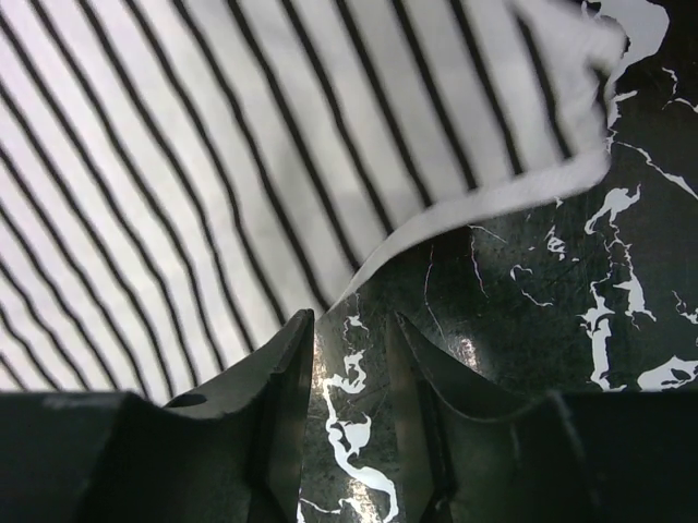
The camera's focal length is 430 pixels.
Find the distance between pixel (524, 331) and the camera.
A) 30.3 centimetres B) 18.0 centimetres
B
Find the distance between pixel (211, 73) and the camera.
A) 11.3 centimetres B) 25.5 centimetres C) 17.0 centimetres D) 7.5 centimetres
C
Find the distance between pixel (4, 292) and the camera.
A) 21.6 centimetres B) 11.6 centimetres
A
Find the distance between pixel (599, 364) and the camera.
A) 31.6 centimetres B) 17.9 centimetres
B
Find the distance between pixel (17, 399) and the camera.
A) 3.5 centimetres B) 5.7 centimetres
A
